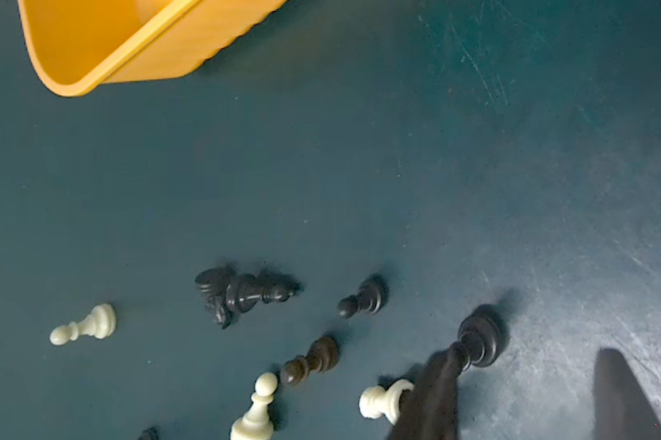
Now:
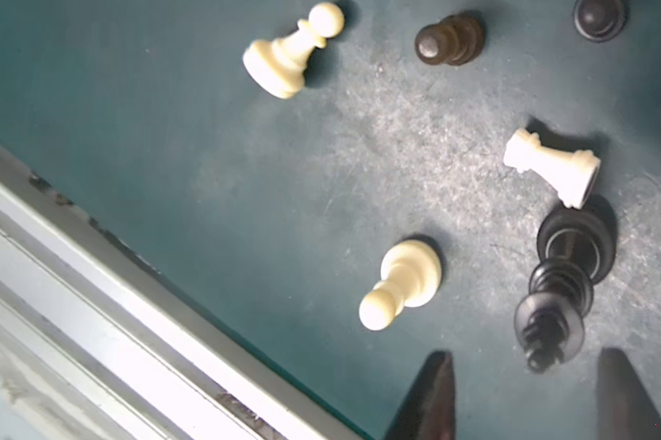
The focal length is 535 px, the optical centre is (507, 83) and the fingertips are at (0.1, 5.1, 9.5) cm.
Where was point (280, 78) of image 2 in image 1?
[250, 437]
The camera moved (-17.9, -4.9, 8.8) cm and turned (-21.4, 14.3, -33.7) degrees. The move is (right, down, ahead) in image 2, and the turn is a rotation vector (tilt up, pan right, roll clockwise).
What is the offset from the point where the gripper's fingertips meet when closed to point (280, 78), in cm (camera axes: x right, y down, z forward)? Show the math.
In image 1: (250, 437)
Lens distortion: small
Without the rotation = (250, 437) rotated by (21.4, -14.3, 33.7) degrees = (-11, 3)
Disparity in x = -11 - 280 = -291 px
Pixels from centre = -11 - 507 = -518 px
Depth = (focal length * move right - pixels from centre * move ahead) / disparity = (535 * (-17.9) - (-518) * 8.8) / (-291) = (-9576.5 - (-4558.4)) / (-291) = -5018.1 / (-291) = 17.2 cm
Right of the camera = (x - centre x) * depth / focal length = (280 - 507) * 17.2 / 535 = -7.3 cm
Down from the camera = (y - centre y) * depth / focal length = (78 - 83) * 17.2 / 535 = -0.2 cm
Offset = (right, down, depth) - fingertips = (-7.3, -0.2, 17.2) - (0.1, 5.1, 9.5) = (-7.4, -5.3, 7.7) cm
Would closing now pinch that exact spot? no
